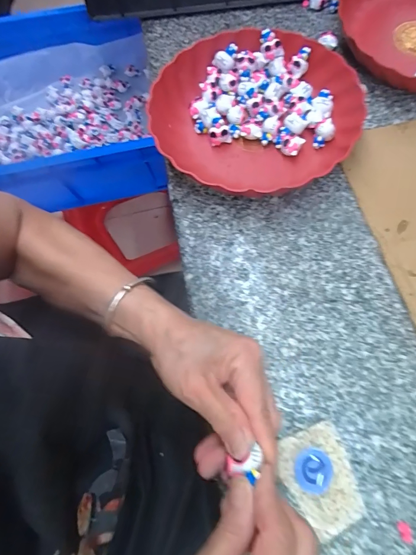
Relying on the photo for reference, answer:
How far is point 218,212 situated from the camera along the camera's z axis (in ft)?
1.291

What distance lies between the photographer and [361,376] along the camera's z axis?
321 millimetres

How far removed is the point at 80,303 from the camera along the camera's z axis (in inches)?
13.04

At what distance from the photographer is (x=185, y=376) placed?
0.252 metres

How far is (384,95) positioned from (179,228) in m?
0.323

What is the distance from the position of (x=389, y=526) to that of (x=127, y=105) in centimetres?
82.9

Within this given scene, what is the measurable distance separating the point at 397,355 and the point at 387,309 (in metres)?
0.043

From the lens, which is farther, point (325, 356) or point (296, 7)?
point (296, 7)

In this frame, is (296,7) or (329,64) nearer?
(329,64)

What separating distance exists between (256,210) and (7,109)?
719 millimetres

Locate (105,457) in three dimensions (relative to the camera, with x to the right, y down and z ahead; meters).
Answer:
(-0.078, 0.139, 0.314)

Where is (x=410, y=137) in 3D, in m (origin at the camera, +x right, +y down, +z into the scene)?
(0.249, -0.172, 0.379)

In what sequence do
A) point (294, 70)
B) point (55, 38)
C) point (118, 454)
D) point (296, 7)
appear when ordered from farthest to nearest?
point (55, 38) > point (296, 7) > point (294, 70) > point (118, 454)

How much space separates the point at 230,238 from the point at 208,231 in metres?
0.027

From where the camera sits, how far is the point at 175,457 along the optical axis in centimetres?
42.0

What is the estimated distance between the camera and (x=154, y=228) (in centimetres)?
128.2

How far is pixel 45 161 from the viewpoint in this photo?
23.24 inches

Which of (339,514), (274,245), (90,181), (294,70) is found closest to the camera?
(339,514)

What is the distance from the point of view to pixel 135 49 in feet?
2.553

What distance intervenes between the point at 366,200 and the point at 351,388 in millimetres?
198

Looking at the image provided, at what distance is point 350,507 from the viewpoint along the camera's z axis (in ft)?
0.945

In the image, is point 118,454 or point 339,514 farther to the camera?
point 118,454

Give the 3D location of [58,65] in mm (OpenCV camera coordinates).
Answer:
(-353, -515, 830)
